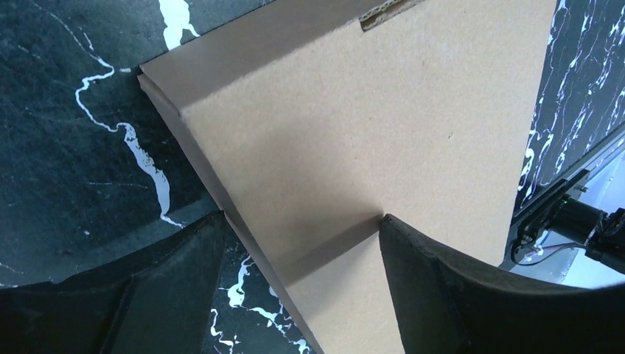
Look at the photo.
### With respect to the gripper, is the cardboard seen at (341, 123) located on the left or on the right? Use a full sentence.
To line up with the cardboard, the gripper must shift right.

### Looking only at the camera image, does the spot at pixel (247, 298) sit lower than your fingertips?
Yes.

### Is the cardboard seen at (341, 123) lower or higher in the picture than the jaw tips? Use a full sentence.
In the picture, the cardboard seen at (341, 123) appears higher than the jaw tips.

